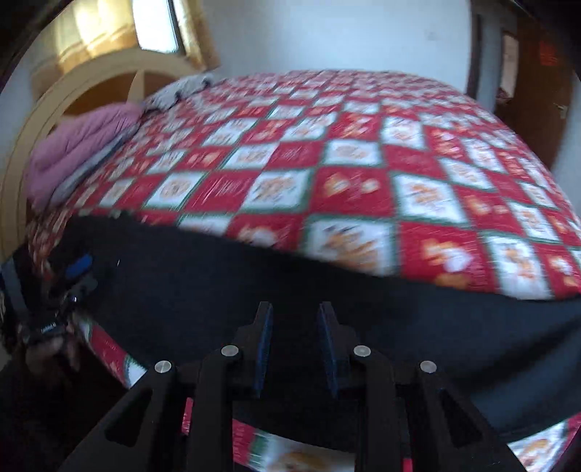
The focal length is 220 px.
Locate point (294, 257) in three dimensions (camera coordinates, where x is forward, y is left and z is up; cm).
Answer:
(18.5, -0.1, -0.6)

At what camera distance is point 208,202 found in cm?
27.9

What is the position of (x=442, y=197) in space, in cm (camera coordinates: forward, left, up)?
(22.1, -18.0, 6.4)

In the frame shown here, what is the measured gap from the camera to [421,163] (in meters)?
0.275

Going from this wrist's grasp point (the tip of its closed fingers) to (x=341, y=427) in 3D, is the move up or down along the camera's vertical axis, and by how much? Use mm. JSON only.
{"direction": "down", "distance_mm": 80}

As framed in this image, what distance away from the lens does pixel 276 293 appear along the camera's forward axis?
0.562 ft

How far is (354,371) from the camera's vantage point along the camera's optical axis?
0.068m

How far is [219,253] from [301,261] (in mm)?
78

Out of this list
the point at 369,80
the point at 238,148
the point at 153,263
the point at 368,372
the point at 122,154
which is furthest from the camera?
the point at 369,80

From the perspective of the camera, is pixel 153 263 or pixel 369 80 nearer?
pixel 153 263

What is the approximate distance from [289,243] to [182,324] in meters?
0.126

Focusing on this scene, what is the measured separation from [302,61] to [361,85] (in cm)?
151.3

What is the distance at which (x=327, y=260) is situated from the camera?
19.2cm

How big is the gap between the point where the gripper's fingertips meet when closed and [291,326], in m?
0.032

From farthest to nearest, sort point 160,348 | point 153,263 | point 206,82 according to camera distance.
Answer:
point 206,82, point 153,263, point 160,348

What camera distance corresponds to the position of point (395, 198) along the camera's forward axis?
0.227 metres

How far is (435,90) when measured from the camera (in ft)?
2.119

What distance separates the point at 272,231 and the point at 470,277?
0.197m

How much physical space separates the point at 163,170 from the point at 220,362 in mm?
407

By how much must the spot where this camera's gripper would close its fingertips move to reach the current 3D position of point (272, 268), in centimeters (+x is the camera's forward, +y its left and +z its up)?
(5.4, 1.8, 2.1)

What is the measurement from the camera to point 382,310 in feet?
0.474

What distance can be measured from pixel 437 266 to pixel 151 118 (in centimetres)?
117.5

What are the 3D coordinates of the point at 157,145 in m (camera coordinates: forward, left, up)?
(0.471, 0.366, 0.280)

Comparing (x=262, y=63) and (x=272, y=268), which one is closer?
(x=272, y=268)

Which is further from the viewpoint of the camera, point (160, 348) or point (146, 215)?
point (146, 215)

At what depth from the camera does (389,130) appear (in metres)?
0.355

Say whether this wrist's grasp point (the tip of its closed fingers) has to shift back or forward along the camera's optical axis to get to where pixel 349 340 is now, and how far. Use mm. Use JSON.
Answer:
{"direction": "back", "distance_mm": 46}
